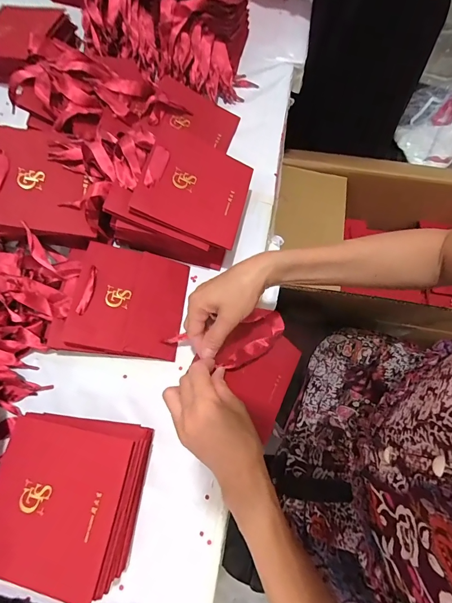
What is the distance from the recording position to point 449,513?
0.200 meters

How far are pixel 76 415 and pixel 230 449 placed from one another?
225mm

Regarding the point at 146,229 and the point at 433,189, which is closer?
the point at 146,229

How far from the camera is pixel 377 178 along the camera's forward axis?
2.674 feet

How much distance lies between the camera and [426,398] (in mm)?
265

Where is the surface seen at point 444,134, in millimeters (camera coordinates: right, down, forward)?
(627, -477, 982)

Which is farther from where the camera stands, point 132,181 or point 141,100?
point 141,100

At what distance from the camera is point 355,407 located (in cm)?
42.8

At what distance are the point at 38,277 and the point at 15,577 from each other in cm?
32.8

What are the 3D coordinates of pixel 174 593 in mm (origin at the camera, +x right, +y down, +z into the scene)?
(-55, 313, 368)

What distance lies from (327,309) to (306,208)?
0.790 feet

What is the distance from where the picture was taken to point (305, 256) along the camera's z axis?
370 mm

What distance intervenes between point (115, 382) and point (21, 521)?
16.6 cm

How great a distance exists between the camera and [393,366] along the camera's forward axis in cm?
45.3

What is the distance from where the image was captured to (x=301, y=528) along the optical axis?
45.2 centimetres

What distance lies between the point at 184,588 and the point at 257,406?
20.7 cm

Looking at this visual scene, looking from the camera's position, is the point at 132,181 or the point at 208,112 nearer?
the point at 132,181

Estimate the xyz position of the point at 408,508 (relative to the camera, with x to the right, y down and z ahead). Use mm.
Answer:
(129, 146, 242)

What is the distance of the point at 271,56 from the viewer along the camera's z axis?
65.9cm

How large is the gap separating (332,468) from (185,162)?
430 mm

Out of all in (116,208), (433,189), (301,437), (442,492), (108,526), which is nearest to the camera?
(442,492)

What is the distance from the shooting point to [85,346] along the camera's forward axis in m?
0.417

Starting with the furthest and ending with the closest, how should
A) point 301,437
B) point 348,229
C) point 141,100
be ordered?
point 348,229, point 141,100, point 301,437
